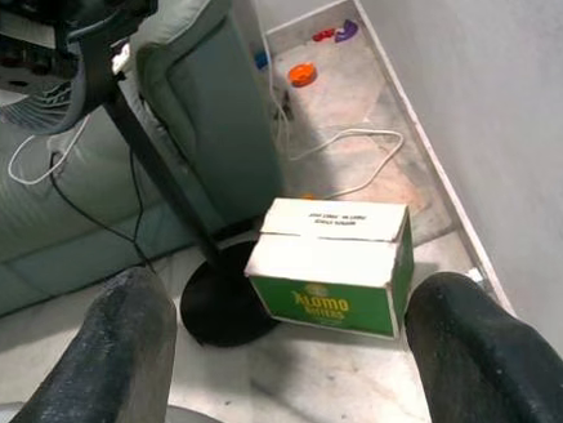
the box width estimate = 28.3 centimeters.
